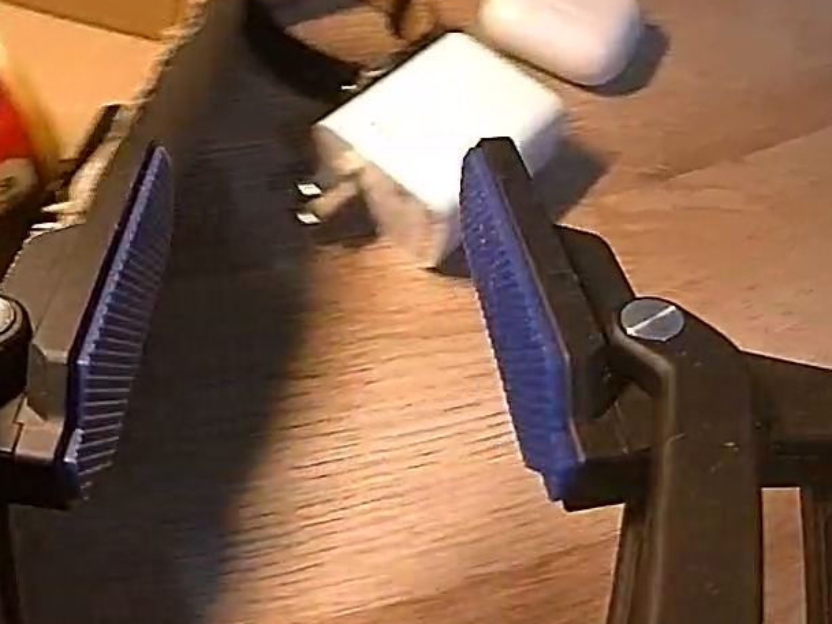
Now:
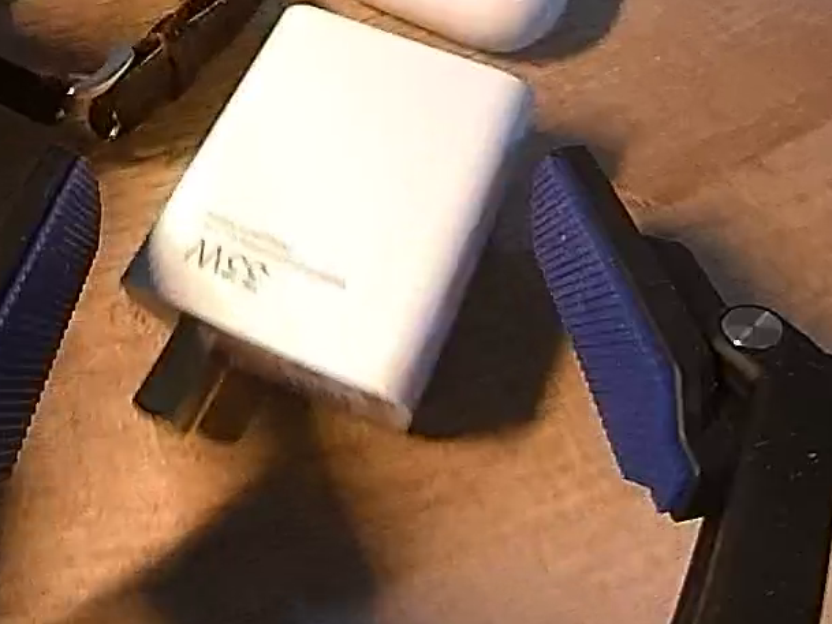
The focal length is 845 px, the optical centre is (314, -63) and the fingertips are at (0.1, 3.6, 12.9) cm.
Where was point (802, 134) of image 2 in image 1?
[761, 148]
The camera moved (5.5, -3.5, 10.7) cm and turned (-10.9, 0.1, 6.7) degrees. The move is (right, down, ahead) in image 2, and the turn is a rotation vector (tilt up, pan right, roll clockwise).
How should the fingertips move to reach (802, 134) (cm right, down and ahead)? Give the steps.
In image 1: (761, 148)
Lens distortion: large, but it has little effect on this depth
Without the rotation = (761, 148) rotated by (10.9, -0.1, -6.7) degrees = (761, -68)
Parallax in y = -68 − 134 = -202 px
Pixels from centre = -68 − (-63) = -5 px
Depth = (focal length × move down − pixels from centre × move ahead) ÷ parallax = (845 × (-3.5) − (-5) × 10.7) ÷ (-202) = (-2957.5 − (-53.5)) ÷ (-202) = -2904 ÷ (-202) = 14.4 cm
Right of the camera ≈ 9.7 cm
Down from the camera ≈ 3.9 cm
Offset = (right, down, depth) − fingertips = (9.7, 3.9, 14.4) − (0.1, 3.6, 12.9) = (9.6, 0.3, 1.5) cm
Would the fingertips close on that exact spot? no
